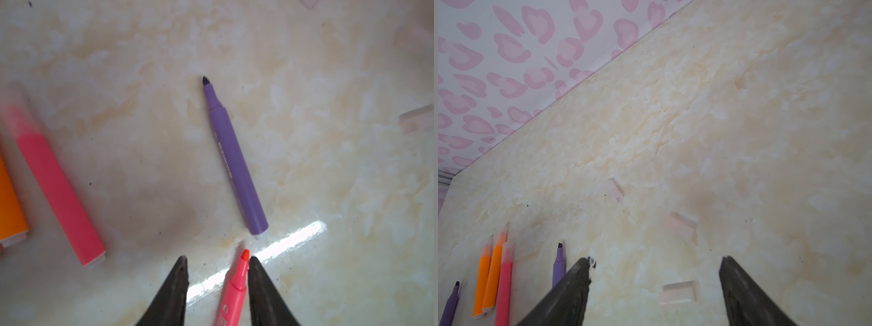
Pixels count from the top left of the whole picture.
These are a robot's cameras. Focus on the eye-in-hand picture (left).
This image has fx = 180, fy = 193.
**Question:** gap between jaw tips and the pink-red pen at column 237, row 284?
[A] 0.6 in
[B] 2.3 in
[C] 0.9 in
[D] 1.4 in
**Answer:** [B] 2.3 in

